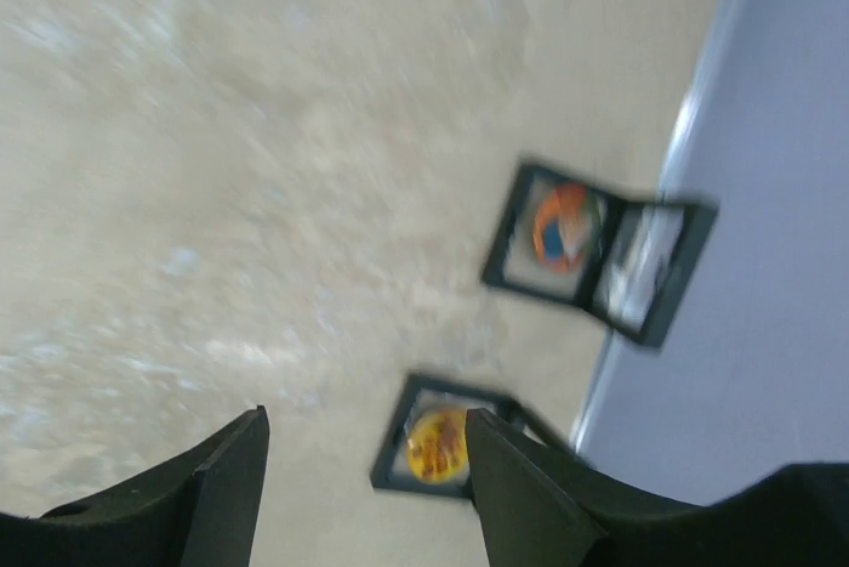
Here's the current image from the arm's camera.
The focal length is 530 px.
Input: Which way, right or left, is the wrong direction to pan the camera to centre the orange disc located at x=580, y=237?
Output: left
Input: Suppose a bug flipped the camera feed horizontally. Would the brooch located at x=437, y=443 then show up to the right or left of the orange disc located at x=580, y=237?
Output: right
